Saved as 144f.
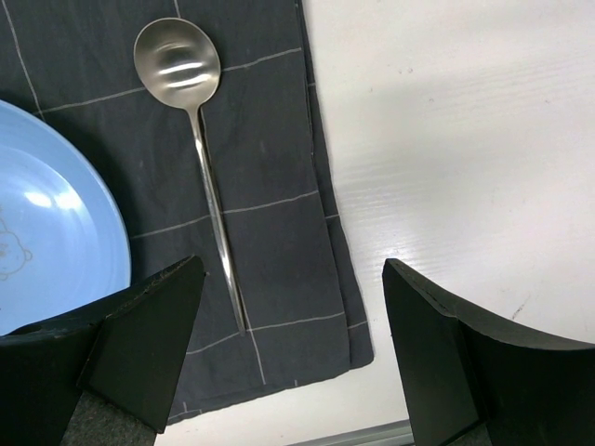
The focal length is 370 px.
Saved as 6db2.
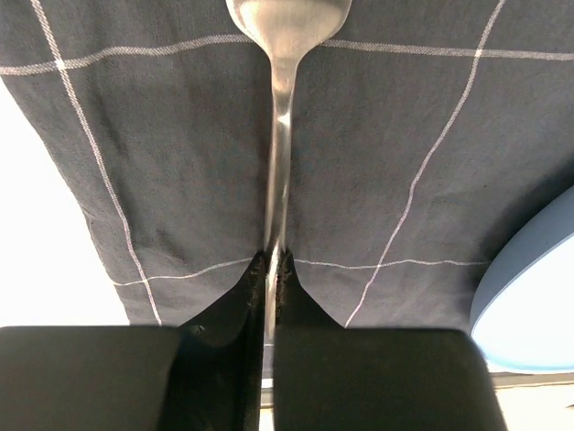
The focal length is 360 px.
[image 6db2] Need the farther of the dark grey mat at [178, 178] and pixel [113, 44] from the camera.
the dark grey mat at [178, 178]
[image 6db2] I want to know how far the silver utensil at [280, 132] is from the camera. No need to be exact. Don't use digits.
ten centimetres
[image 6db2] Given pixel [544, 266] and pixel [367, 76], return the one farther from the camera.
pixel [544, 266]
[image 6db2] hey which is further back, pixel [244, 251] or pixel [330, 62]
pixel [244, 251]
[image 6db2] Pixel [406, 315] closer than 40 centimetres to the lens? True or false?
true
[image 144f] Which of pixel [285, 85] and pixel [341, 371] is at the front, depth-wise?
pixel [285, 85]
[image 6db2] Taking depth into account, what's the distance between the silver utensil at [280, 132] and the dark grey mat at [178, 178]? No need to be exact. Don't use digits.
four centimetres
